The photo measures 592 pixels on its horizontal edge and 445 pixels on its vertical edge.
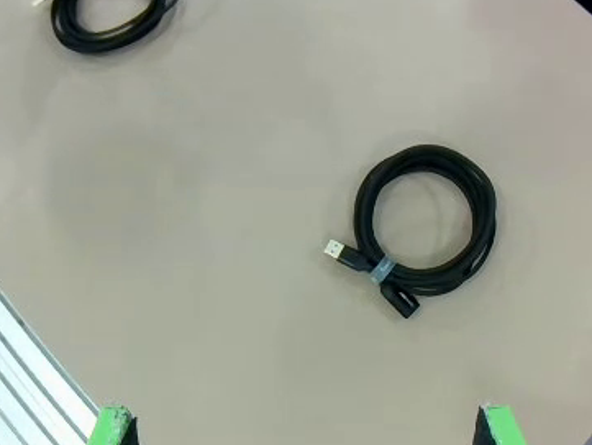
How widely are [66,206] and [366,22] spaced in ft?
1.060

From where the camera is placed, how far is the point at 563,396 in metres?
0.445

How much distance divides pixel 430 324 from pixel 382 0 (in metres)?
0.309

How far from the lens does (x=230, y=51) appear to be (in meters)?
0.535

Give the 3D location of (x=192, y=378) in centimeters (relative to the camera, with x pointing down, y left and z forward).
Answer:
(12.3, 8.2, 45.7)

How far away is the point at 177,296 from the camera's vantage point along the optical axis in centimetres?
47.5

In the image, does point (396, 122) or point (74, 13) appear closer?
point (396, 122)

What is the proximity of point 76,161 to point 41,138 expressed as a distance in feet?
0.153

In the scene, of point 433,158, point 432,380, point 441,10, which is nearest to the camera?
point 432,380

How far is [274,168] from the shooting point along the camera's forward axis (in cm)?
50.3

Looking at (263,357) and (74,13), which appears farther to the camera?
(74,13)

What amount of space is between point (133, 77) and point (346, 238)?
0.814ft

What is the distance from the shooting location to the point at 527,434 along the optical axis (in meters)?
0.430

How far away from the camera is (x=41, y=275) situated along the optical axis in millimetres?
483

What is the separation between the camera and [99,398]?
0.454 meters

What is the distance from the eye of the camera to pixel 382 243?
0.483 m

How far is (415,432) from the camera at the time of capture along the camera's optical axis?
44.1 cm

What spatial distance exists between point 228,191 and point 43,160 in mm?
179

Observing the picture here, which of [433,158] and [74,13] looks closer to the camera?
[433,158]

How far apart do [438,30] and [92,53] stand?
329 mm

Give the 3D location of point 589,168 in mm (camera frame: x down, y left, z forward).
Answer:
(-54, -268, 498)

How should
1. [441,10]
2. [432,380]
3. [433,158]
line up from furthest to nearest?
[441,10] > [433,158] > [432,380]

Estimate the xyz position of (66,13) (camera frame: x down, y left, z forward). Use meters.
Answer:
(-0.212, 0.225, 0.538)
